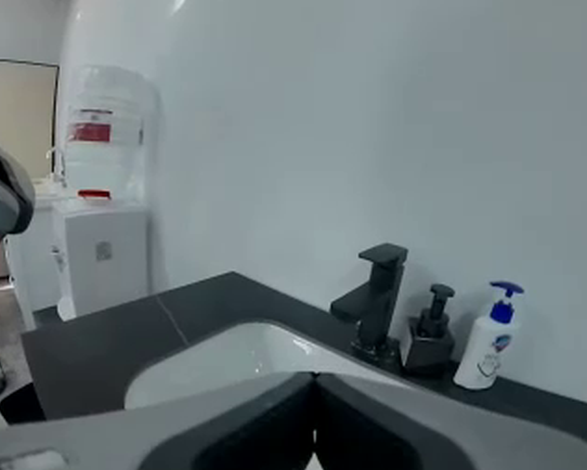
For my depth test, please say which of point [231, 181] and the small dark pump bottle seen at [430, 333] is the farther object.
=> point [231, 181]
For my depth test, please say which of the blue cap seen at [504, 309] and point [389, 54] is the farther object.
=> point [389, 54]
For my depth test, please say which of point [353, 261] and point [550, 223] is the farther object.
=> point [353, 261]
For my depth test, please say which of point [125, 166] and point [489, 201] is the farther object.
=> point [125, 166]
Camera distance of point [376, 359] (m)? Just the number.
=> 0.426
